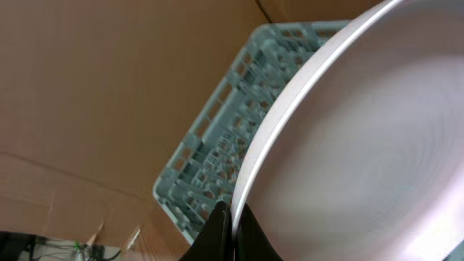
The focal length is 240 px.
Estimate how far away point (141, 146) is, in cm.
59.2
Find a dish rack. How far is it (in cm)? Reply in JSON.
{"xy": [196, 181], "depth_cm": 57.3}
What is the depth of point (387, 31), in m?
0.091
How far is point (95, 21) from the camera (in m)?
0.464
